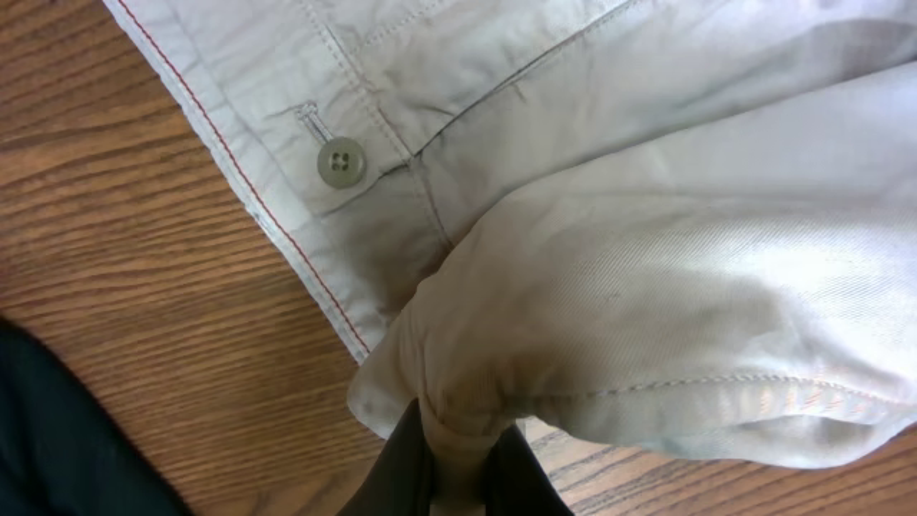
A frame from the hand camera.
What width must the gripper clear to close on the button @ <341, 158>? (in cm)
1.7 cm
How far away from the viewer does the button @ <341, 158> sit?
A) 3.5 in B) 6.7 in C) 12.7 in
B) 6.7 in
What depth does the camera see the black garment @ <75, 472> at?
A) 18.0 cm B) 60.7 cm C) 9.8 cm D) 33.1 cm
A) 18.0 cm
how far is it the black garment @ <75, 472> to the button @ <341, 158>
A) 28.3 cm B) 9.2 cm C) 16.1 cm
C) 16.1 cm
